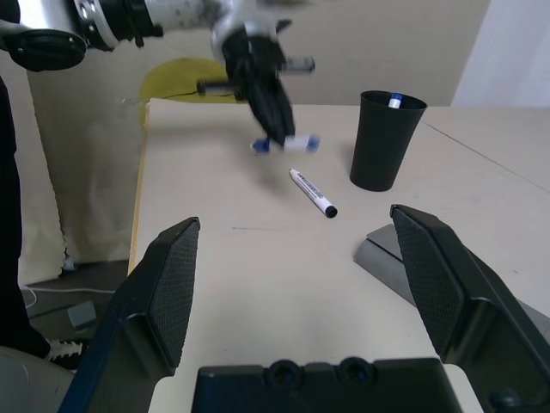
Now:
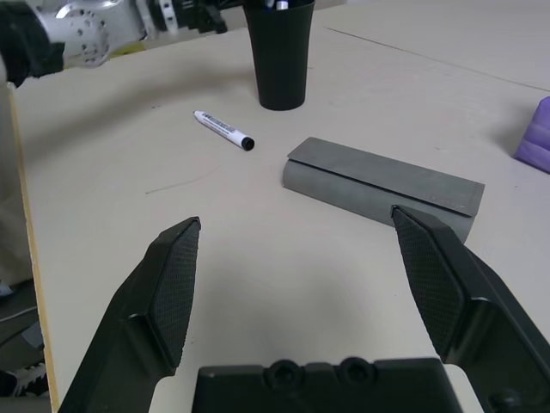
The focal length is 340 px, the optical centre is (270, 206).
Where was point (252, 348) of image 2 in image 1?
hidden
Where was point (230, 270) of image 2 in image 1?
[288, 321]
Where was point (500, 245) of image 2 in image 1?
out of view
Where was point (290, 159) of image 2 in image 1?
[367, 239]
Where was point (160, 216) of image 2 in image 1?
[240, 251]
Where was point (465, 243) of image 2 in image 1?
hidden
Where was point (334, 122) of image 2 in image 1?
hidden
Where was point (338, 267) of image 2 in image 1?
[388, 353]
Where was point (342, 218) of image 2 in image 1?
[403, 308]
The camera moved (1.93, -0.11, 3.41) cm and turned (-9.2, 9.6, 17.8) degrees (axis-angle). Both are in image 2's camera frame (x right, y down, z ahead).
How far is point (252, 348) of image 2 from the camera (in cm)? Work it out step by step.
Same point in image 1: hidden, so can't triangulate
Estimated depth ≈ 20.8 cm
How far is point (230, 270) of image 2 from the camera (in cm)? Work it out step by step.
Same point in image 1: (288, 321)
Lens distortion: small
With the camera's turn undone = (288, 321) rotated by (9.2, -9.6, -17.8) degrees = (257, 262)
Parallax in x = 257 - 230 = 27 px
Pixels from centre = 257 - 270 = -13 px
Depth = (focal length × move right - pixels from centre × move ahead) / parallax = (340 × 1.93 - (-13) × 3.41) / 27 = (656.2 - (-44.33)) / 27 = 700.53 / 27 = 25.9 cm
